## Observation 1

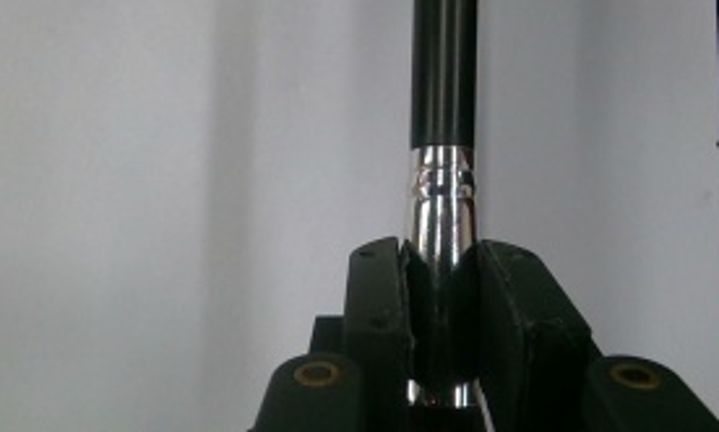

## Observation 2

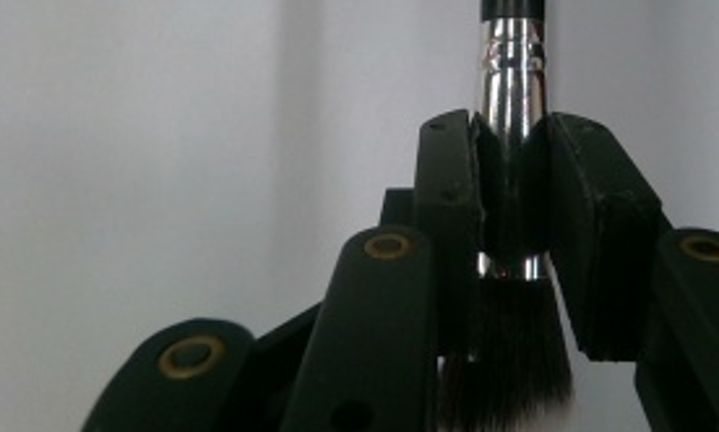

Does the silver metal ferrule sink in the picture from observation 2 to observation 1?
Yes

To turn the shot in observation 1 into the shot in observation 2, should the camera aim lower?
Yes

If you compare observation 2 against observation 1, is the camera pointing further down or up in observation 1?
Up

